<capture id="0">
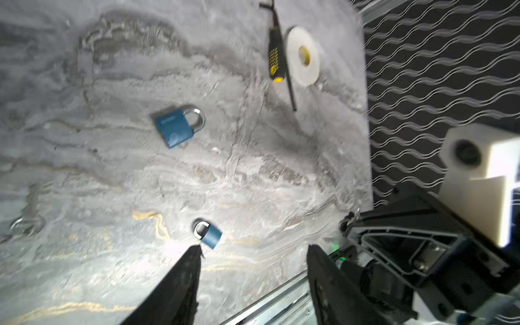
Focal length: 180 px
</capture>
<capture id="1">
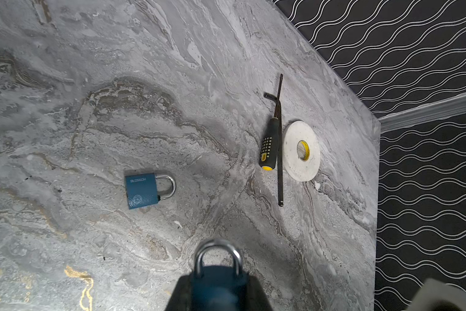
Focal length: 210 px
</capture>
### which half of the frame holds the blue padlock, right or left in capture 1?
Left

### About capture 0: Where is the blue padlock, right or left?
Left

